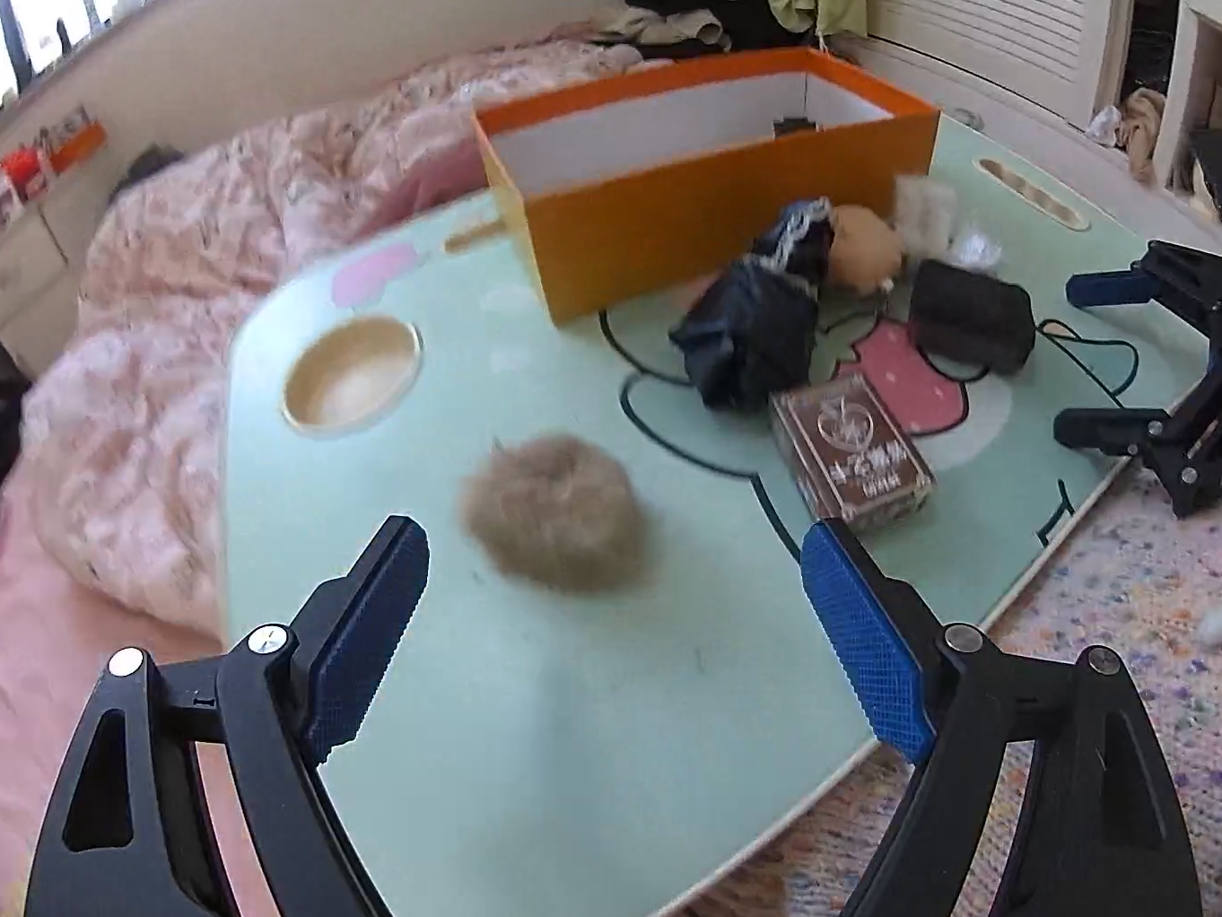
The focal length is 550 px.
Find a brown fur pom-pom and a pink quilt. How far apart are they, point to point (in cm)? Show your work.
Brown fur pom-pom: at (552, 507), depth ~ 15.9 cm
Pink quilt: at (203, 256), depth ~ 67.1 cm
Offset across the image ~ 65.1 cm
Depth offset = 67.1 - 15.9 = 51.2 cm
Total distance = sqrt(offset across the image**2 + depth offset**2) = sqrt(65.1**2 + 51.2**2) = 82.8 cm
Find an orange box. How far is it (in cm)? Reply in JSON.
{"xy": [637, 183], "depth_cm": 21.1}
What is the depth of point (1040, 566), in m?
0.145
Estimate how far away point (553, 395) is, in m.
0.228
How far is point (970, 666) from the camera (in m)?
0.059
